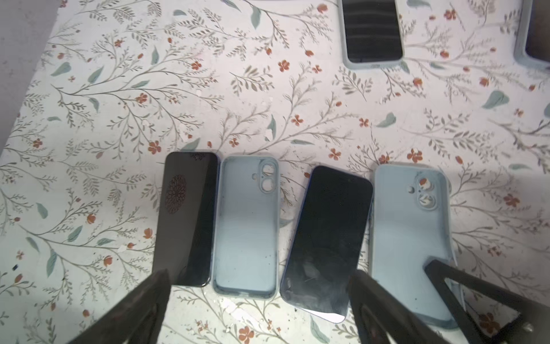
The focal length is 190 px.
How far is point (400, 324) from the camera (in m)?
0.066
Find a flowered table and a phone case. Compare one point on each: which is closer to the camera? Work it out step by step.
Flowered table: pixel (119, 89), depth: about 28.7 cm
Phone case: pixel (410, 232), depth: about 21.4 cm
Depths: 21.4 < 28.7
Answer: phone case
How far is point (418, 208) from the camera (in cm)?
21.8
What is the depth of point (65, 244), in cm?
24.4
